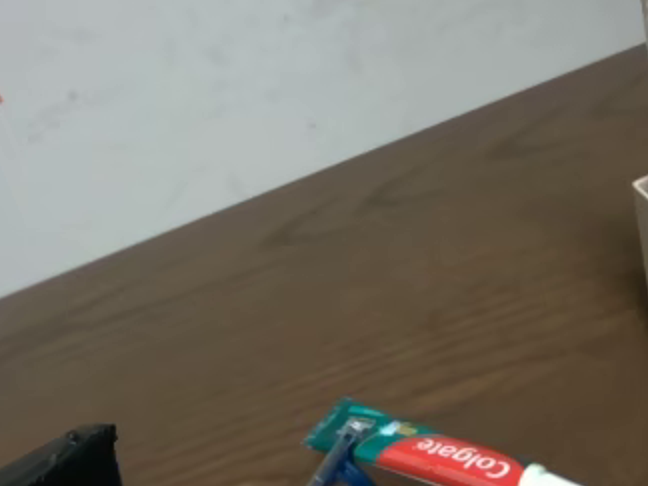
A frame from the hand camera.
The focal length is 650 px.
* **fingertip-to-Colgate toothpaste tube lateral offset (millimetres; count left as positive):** +7
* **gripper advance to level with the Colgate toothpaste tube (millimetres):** 151
